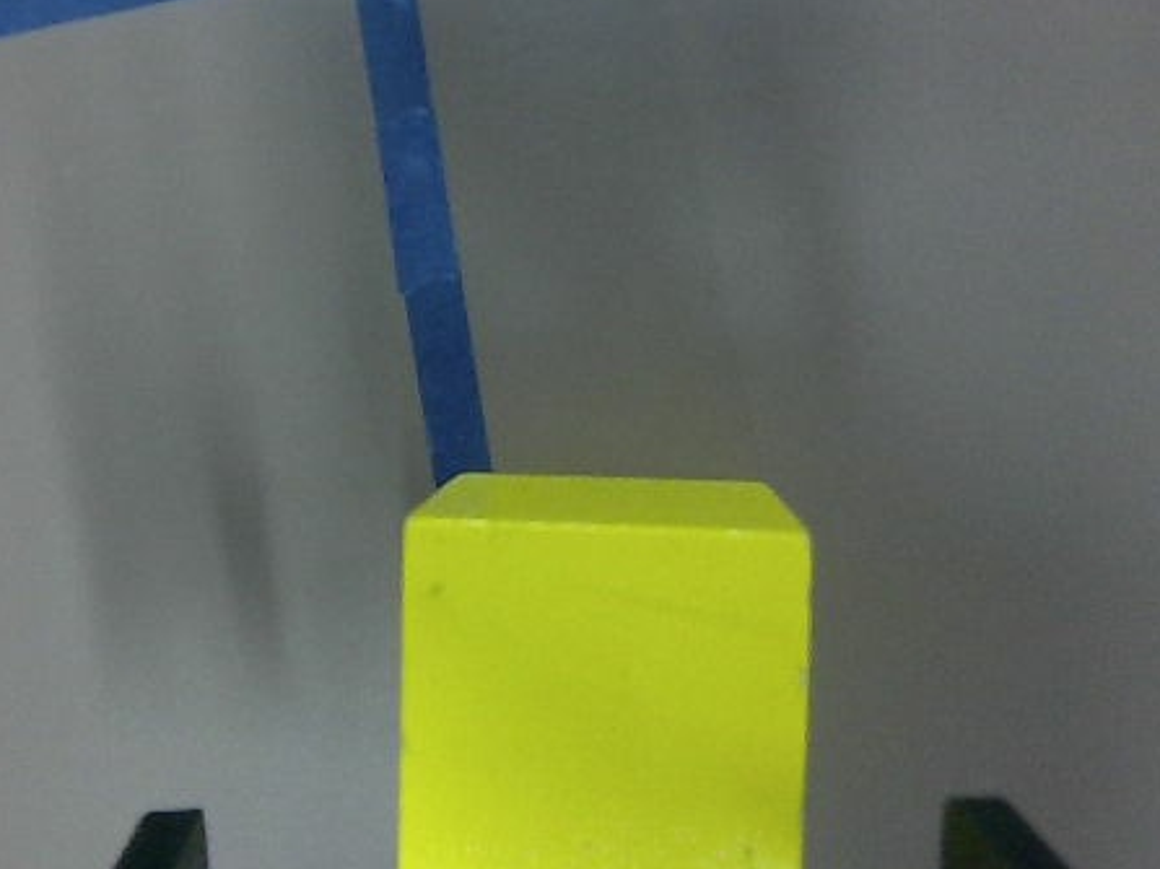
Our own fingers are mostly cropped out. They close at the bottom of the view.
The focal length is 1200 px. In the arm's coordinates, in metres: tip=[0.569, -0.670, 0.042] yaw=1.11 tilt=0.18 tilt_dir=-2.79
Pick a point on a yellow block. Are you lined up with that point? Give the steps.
Yellow block: at (608, 634)
Going straight down, the gripper lands at: (567, 830)
Error right in the picture ≈ 0.007 m
Error up in the picture ≈ 0.029 m
Picture right, in the arm's axes = (cos(yaw), sin(yaw)) = (cos(1.11), sin(1.11)) = (0.445, 0.896)
Picture up, in the arm's axes = (-sin(yaw), cos(yaw)) = (-0.896, 0.445)
Move = error right × picture right + error up × picture up = 0.007 × (0.445, 0.896) + 0.029 × (-0.896, 0.445) = (-0.023, 0.019) m
New position = tip + move = (0.569, -0.670) + (-0.023, 0.019) = (0.546, -0.651) m
Distance to move = √((-0.023)² + 0.019²) = 0.030 m
Lined up (within 0.02 m)? 0.030 ≥ 0.02, so no
